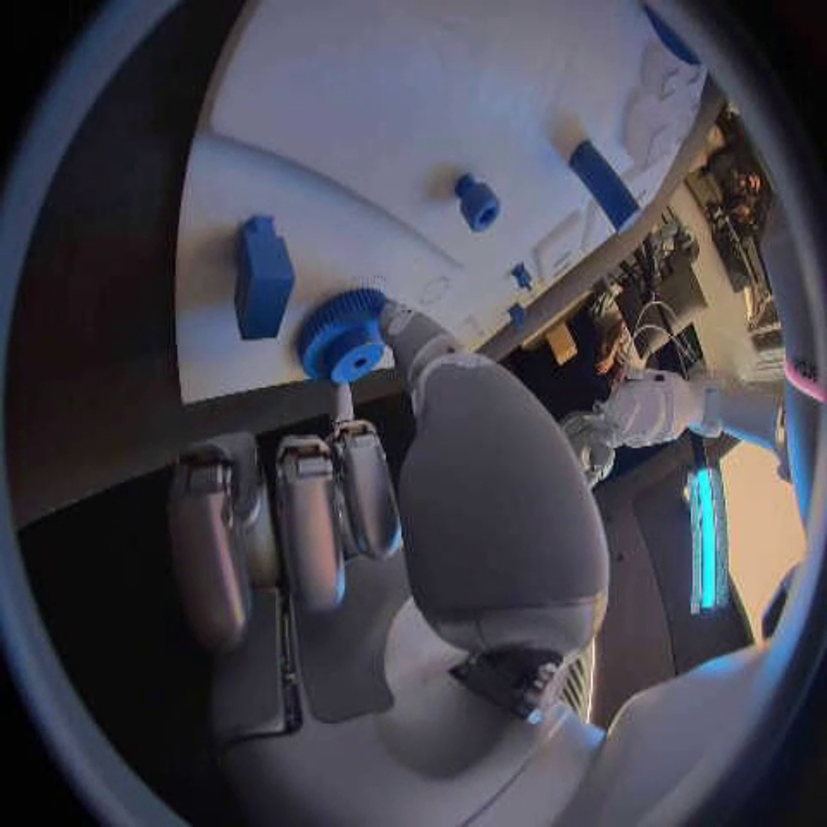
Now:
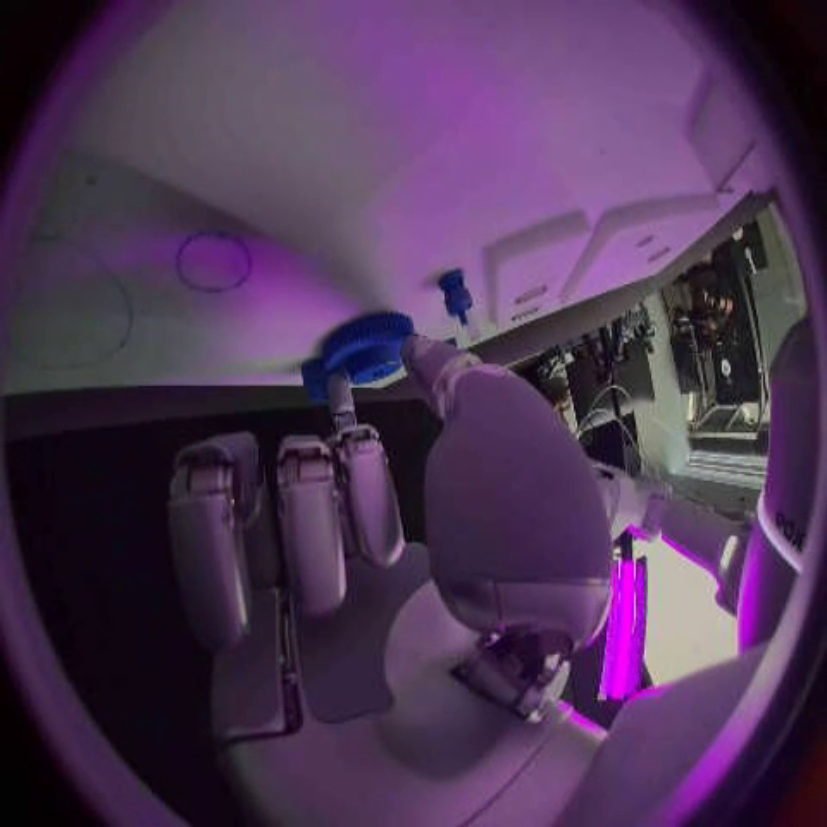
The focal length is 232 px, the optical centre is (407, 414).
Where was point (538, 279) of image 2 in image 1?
[564, 248]
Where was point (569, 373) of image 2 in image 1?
[619, 304]
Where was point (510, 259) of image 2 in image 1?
[546, 249]
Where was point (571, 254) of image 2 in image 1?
[577, 230]
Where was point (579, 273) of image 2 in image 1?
[588, 234]
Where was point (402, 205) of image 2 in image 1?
[501, 248]
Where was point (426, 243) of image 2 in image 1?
[507, 258]
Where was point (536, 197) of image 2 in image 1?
[552, 219]
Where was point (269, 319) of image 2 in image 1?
[436, 313]
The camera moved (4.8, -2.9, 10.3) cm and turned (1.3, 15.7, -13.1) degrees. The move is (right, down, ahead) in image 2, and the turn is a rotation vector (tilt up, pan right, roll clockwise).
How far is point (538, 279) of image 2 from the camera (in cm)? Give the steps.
Same point in image 1: (564, 248)
Lens distortion: too large to triangulate
Depth by eye ~ 11.8 cm
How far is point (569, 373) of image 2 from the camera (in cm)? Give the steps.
Same point in image 1: (619, 304)
Lens distortion: too large to triangulate
Depth by eye ~ 120.5 cm
